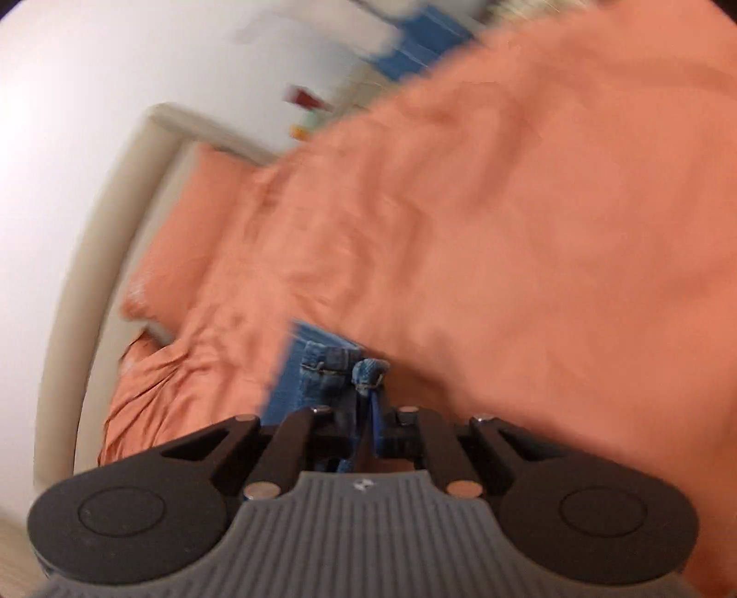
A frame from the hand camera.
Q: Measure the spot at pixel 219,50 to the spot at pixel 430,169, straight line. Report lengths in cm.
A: It comes to 160.9cm.
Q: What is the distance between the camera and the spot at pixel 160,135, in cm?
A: The camera is 112.2cm from the spot at pixel 160,135.
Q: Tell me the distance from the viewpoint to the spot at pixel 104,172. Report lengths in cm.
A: About 108.2cm.
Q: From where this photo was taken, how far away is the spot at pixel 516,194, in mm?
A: Roughly 214mm.
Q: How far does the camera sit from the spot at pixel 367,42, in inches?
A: Close to 44.0in.
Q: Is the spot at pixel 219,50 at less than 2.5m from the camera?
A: yes
